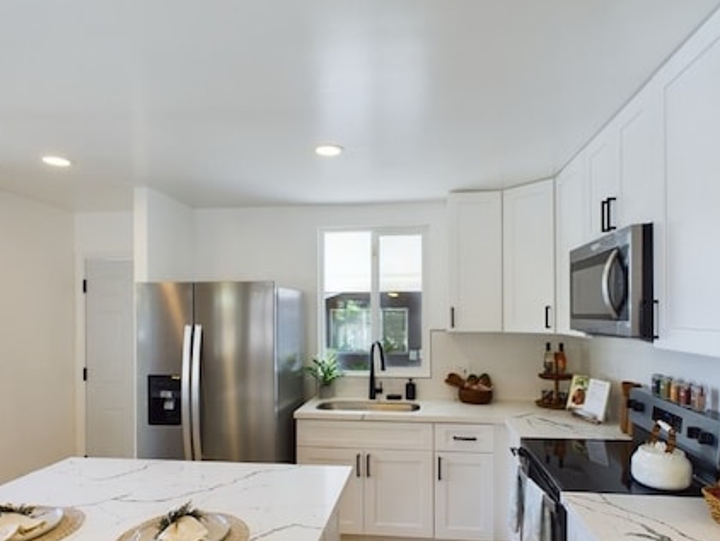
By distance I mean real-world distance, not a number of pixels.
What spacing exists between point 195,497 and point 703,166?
193cm

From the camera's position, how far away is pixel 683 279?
143 cm

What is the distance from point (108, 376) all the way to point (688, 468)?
13.0ft

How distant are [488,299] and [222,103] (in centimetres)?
204

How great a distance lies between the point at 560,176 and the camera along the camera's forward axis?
2810 mm

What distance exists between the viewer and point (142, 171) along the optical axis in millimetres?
2898

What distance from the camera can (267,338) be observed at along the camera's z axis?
2883 millimetres

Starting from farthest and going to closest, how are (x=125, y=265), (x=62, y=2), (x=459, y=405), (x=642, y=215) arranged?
1. (x=125, y=265)
2. (x=459, y=405)
3. (x=642, y=215)
4. (x=62, y=2)

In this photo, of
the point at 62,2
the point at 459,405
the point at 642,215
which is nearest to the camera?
the point at 62,2

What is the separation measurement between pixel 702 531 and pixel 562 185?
197 cm

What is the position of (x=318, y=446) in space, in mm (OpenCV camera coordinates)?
(-269, 1154, 2921)

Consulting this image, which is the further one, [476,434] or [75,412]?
[75,412]

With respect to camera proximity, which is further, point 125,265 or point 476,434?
point 125,265

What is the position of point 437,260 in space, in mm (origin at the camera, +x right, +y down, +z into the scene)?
(600, -59, 3588)

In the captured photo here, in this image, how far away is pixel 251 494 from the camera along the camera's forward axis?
5.22 ft

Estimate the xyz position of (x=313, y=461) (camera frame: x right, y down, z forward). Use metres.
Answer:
(-0.30, 1.26, 2.92)

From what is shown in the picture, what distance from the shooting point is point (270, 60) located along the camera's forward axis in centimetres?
164

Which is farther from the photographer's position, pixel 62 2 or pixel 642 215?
pixel 642 215

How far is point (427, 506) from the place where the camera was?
2.77 m

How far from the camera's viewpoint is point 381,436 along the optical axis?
9.44 feet

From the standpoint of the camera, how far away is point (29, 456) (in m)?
3.34

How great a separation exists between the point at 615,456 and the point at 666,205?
44.4 inches

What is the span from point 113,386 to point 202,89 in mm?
2935
